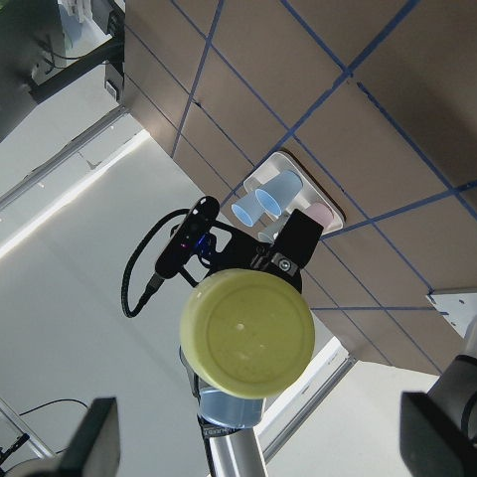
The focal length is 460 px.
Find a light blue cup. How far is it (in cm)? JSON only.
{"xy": [274, 194], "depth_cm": 98.1}
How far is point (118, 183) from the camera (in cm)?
272.5
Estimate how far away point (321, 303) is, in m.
1.483
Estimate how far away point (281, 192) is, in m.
0.986
